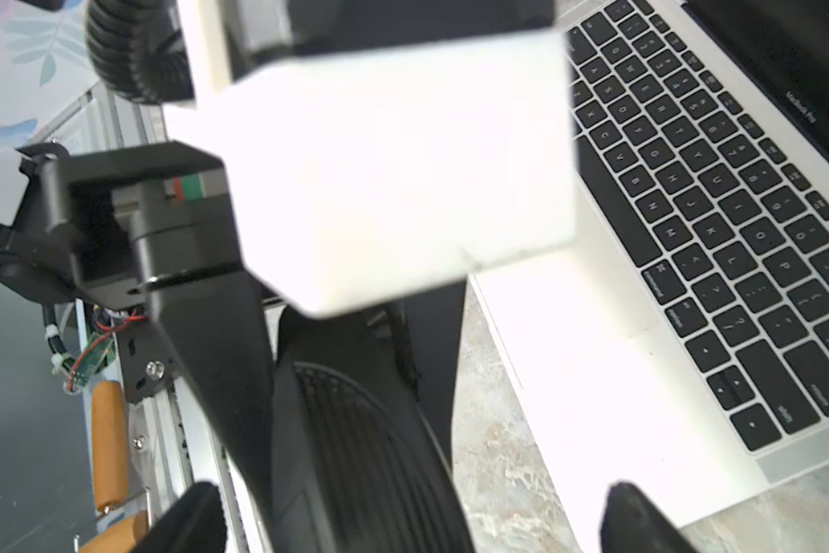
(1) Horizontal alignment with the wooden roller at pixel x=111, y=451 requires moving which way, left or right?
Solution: left
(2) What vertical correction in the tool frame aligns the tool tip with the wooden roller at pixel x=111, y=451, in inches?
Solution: down: 9.6
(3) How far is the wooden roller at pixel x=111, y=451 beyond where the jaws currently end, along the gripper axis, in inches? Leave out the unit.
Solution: 8.6
